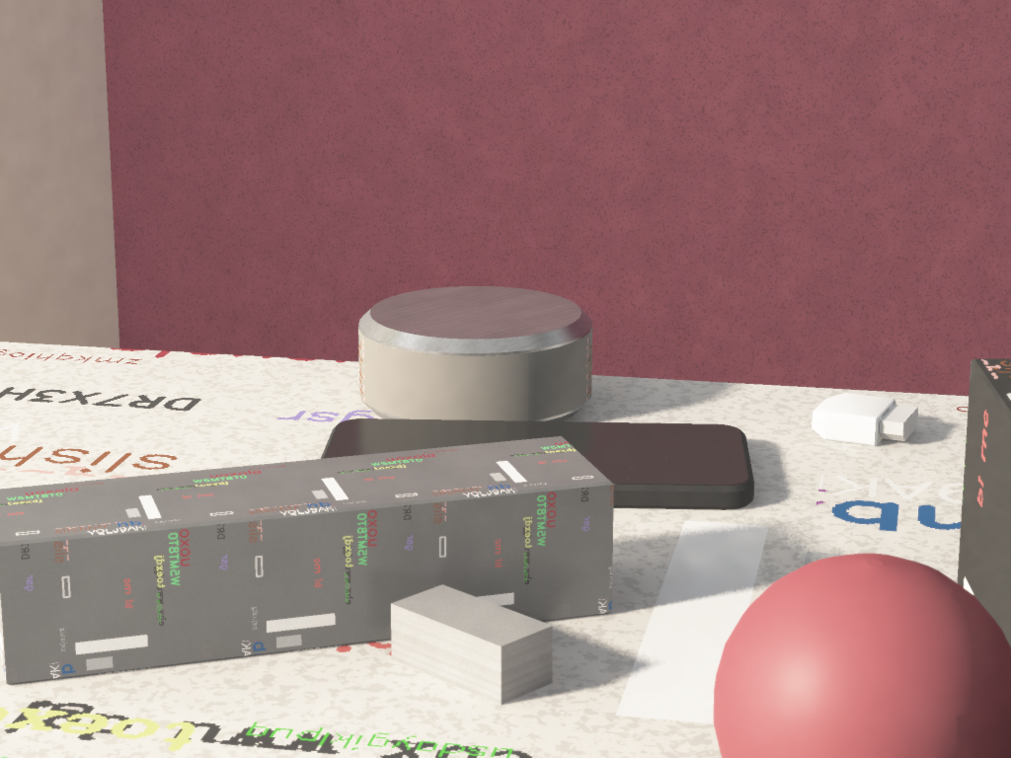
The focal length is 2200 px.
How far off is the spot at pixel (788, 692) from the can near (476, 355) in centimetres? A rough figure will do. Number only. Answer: 32
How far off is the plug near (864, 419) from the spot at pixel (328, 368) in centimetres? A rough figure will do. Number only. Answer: 22
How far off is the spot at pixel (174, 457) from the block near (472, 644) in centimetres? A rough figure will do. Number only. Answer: 22
